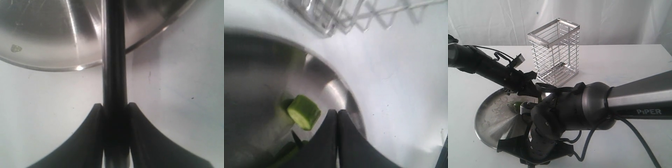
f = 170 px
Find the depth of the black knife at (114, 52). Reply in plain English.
From the lens, the black knife at (114, 52) is about 9.6 centimetres away.

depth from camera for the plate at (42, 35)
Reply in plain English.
The camera is separated from the plate at (42, 35) by 14.4 centimetres.

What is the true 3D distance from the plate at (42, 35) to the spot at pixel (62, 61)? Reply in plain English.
The direct distance between the plate at (42, 35) and the spot at pixel (62, 61) works out to 2.9 centimetres.

